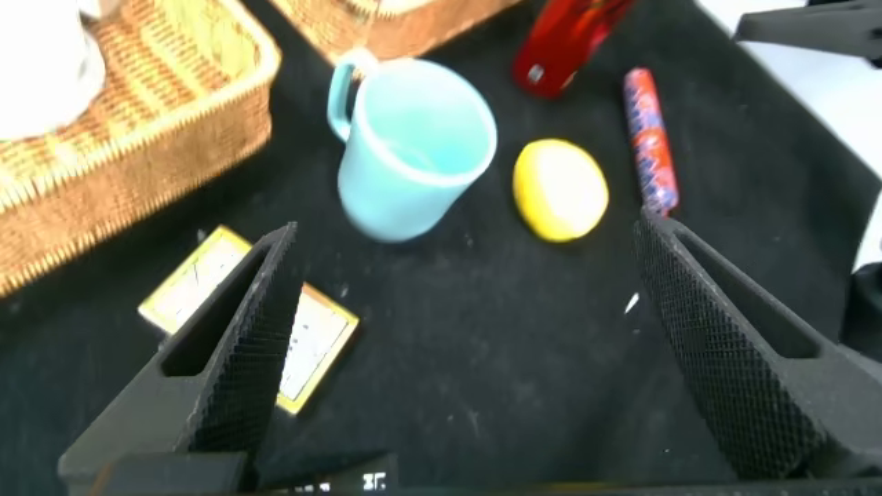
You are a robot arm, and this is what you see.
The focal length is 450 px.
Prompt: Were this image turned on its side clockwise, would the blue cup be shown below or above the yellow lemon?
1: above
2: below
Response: 1

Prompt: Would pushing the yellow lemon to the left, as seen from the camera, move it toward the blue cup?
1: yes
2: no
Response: 1

